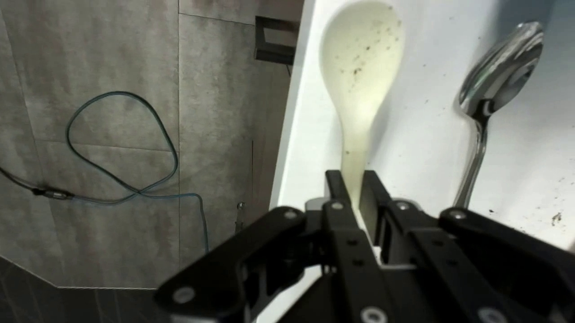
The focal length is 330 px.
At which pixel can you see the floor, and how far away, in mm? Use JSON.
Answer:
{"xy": [224, 89], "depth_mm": 1074}

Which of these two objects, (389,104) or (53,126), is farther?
(53,126)

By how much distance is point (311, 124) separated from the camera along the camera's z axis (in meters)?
0.21

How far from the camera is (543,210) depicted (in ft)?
0.91

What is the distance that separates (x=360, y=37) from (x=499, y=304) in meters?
0.12

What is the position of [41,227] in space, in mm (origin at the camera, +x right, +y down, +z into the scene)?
(-968, 252, 1283)

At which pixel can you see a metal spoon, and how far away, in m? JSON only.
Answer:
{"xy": [496, 85], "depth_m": 0.198}

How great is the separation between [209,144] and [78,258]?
788 mm

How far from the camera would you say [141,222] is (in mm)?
1320

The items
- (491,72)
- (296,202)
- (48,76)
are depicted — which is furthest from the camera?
(48,76)

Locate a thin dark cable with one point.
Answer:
(139, 191)

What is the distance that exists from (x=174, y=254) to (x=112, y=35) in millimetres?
900

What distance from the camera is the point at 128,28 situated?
0.95 m

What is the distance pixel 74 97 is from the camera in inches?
40.79

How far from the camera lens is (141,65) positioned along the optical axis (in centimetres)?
100.8

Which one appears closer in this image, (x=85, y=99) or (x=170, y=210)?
(x=85, y=99)

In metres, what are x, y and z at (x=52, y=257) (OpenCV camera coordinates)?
(-0.985, 0.396, 1.370)

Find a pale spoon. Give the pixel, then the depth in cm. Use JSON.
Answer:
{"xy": [362, 67], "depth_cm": 15.4}

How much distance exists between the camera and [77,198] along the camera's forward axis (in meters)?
1.23

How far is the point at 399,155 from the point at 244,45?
0.88 metres

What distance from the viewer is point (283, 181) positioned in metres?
0.23

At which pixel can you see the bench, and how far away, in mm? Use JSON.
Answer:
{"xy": [417, 134], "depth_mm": 225}
